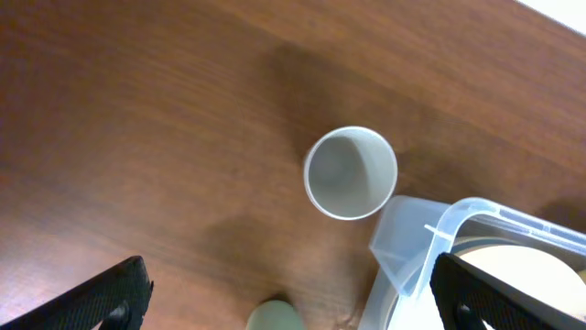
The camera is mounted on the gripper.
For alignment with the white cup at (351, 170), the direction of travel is right.
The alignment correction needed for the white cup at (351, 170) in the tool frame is 6.2 centimeters right and 7.6 centimeters down.
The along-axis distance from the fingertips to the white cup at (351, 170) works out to 21.8 centimeters.
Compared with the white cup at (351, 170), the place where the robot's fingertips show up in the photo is lower.
